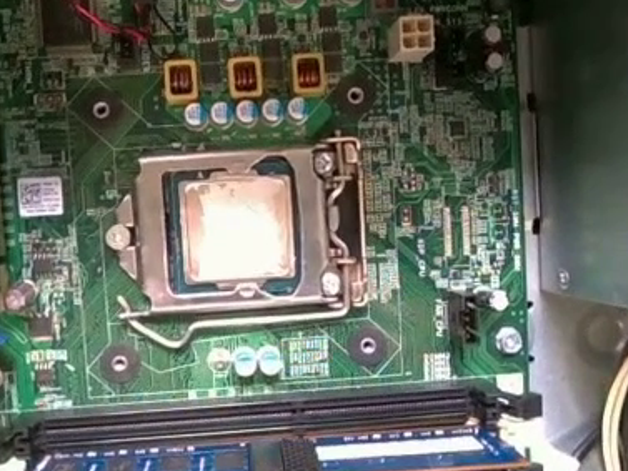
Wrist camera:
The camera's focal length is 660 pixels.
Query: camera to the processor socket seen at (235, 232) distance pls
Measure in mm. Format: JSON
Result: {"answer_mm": 190}
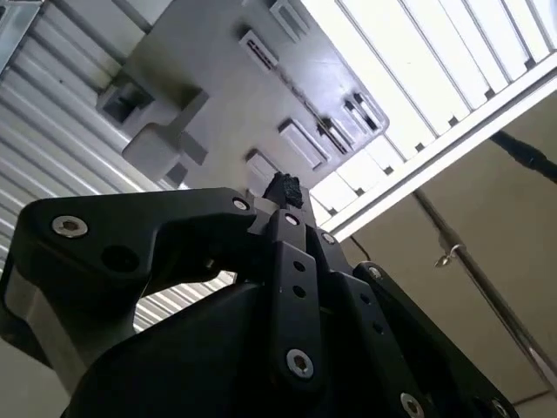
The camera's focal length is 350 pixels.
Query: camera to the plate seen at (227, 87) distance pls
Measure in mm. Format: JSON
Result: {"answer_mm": 326}
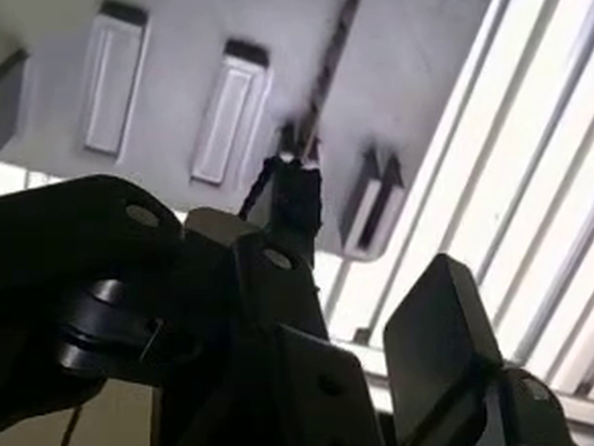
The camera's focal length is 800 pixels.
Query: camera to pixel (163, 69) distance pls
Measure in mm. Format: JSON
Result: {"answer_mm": 312}
